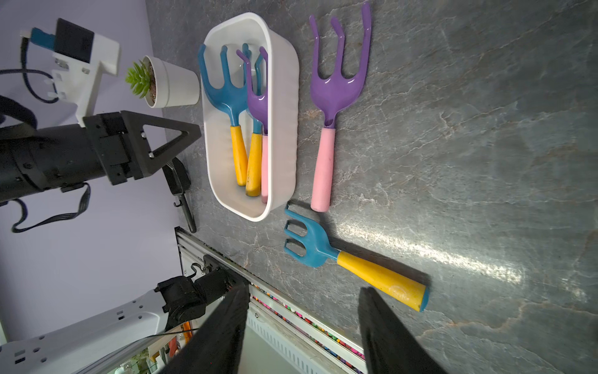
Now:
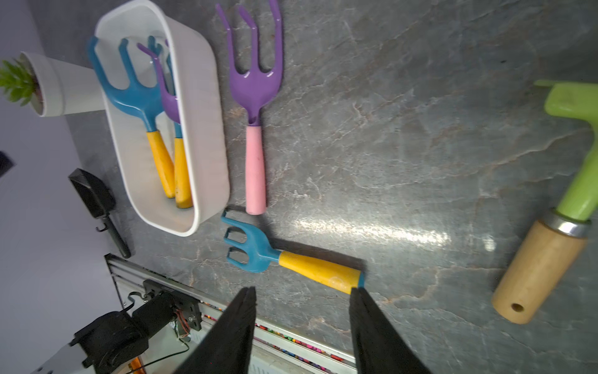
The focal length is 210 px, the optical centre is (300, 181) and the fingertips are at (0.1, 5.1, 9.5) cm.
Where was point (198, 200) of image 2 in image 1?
[272, 190]
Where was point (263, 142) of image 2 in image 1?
[335, 144]
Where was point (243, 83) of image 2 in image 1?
[323, 88]
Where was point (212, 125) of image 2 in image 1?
[290, 124]
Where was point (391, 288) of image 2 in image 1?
[460, 311]
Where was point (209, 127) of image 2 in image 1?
[287, 126]
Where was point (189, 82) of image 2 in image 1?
[278, 85]
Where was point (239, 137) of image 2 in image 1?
[311, 137]
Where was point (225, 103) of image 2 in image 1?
[303, 104]
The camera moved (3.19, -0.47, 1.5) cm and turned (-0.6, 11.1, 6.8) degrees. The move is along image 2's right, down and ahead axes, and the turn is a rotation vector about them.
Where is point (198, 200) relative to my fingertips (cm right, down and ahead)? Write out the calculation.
Match in image 1: (272, 190)
Lens distortion: small
Without the rotation = (272, 190) rotated by (0.6, -11.1, -6.8) degrees = (230, 194)
Shift in x = 230 - 198 = 32 px
Pixels from centre = 230 - 300 = -70 px
Depth = (focal length · move right - pixels from centre · move ahead) / shift = (210 · 3.19 - (-70) · 1.5) / 32 = (669.9 - (-105)) / 32 = 774.9 / 32 = 24.2 cm
Right of the camera ≈ -11.8 cm
Down from the camera ≈ 2.0 cm
From the fingertips = (right, down, depth) - fingertips = (-11.8, 2.0, 24.2) - (0.1, 5.1, 9.5) = (-11.9, -3.1, 14.7) cm
Between the fingers? no
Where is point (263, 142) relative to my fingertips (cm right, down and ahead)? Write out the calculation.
Match in image 1: (335, 144)
Lens distortion: small
Without the rotation = (335, 144) rotated by (0.6, -11.1, -6.8) degrees = (289, 141)
Shift in x = 289 - 263 = 26 px
Pixels from centre = 289 - 300 = -11 px
Depth = (focal length · move right - pixels from centre · move ahead) / shift = (210 · 3.19 - (-11) · 1.5) / 26 = (669.9 - (-16.5)) / 26 = 686.4 / 26 = 26.4 cm
Right of the camera ≈ -4.6 cm
Down from the camera ≈ -4.6 cm
From the fingertips = (right, down, depth) - fingertips = (-4.6, -4.6, 26.4) - (0.1, 5.1, 9.5) = (-4.7, -9.7, 16.9) cm
Between the fingers? no
